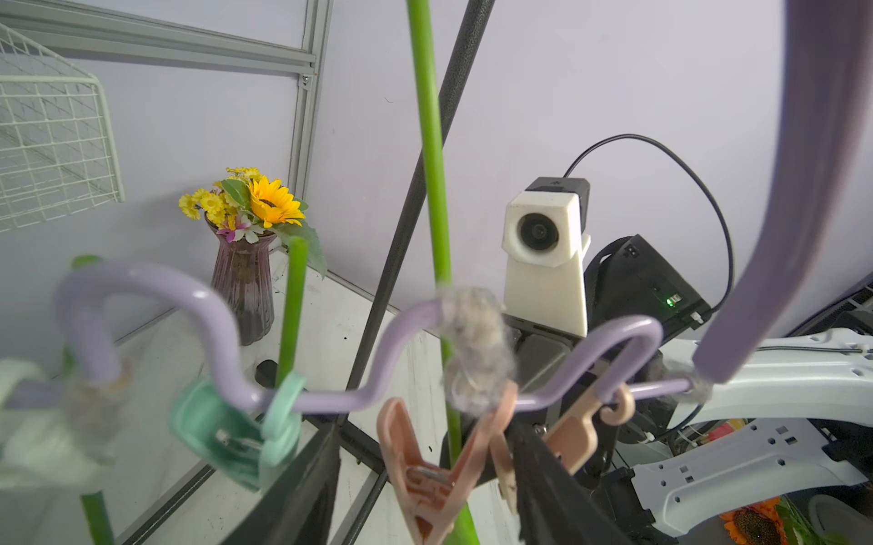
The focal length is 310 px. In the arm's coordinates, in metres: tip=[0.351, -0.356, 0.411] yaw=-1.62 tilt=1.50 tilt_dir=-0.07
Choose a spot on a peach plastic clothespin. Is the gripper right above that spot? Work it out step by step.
Peach plastic clothespin: at (426, 472)
Spot straight below the gripper: (420, 458)
Error right in the image ≈ 0.003 m
Error up in the image ≈ -0.002 m
Image right, in the arm's axes = (cos(yaw), sin(yaw)) = (cos(-1.62), sin(-1.62)) = (-0.049, -0.999)
Image up, in the arm's axes = (-sin(yaw), cos(yaw)) = (0.999, -0.049)
Move = error right * image right + error up * image up = 0.003 * (-0.049, -0.999) + (-0.002) * (0.999, -0.049) = (-0.002, -0.003) m
Target = tip + move = (0.351, -0.356) + (-0.002, -0.003) = (0.349, -0.359) m
Distance to move = sqrt((-0.002)^2 + (-0.003)^2) = 0.004 m
Lined up (within 0.02 m)? 0.004 < 0.02, so yes
